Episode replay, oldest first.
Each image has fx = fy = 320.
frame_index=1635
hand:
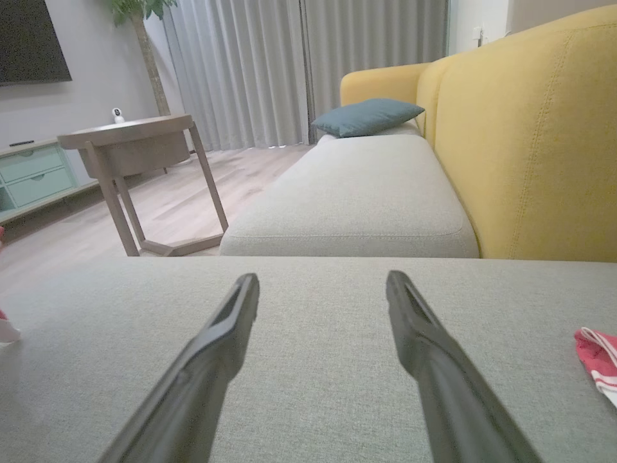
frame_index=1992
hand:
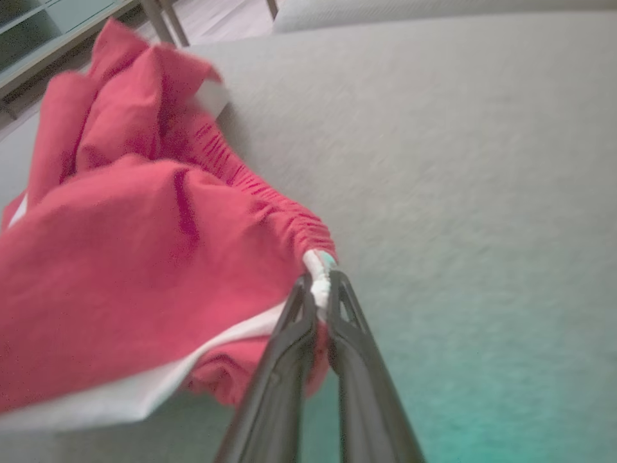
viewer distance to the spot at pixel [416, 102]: 0.2 m
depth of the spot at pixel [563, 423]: 0.1 m
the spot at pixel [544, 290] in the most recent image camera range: 0.1 m
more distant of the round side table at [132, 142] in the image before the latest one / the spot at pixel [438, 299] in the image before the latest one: the round side table at [132, 142] in the image before the latest one
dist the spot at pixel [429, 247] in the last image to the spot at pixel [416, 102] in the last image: 0.1 m
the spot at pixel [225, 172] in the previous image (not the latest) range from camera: 3.0 m
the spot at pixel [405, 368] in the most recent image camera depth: 0.1 m
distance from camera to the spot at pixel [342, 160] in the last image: 0.2 m
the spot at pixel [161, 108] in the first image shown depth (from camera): 3.4 m
